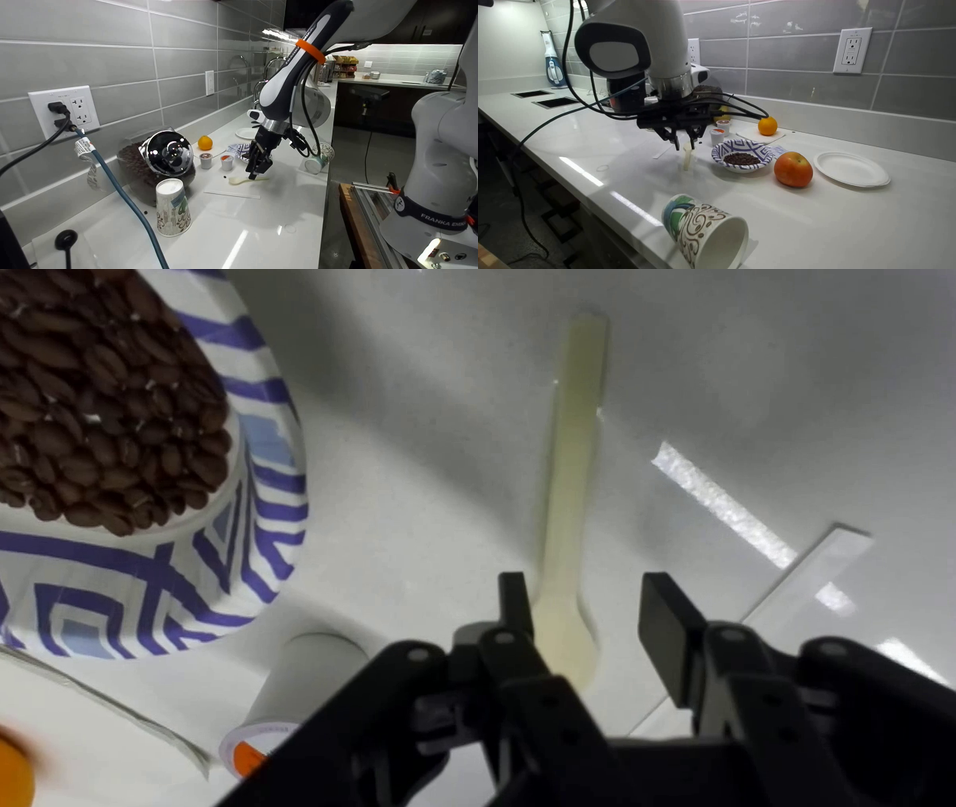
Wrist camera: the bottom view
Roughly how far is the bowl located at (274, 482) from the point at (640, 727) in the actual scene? 0.192 meters
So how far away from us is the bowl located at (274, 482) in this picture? 0.136 meters
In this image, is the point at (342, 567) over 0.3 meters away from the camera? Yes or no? no
